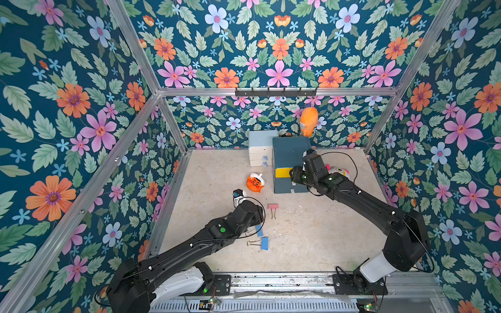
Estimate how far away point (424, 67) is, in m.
0.819
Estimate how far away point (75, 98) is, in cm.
57.4
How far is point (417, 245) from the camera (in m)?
0.430
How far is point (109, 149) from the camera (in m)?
0.690
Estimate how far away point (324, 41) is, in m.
0.794
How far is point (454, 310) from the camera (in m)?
0.710
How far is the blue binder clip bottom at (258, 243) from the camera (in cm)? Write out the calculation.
Edge pixels: (247, 243), (269, 243)
True span ≈ 10.0 cm
Span in pixels = 269 - 247 = 22 px
Focal length ≈ 190 px
Distance = focal length · true span / span in pixels = 190 · 10.0 / 22 = 86.4 cm
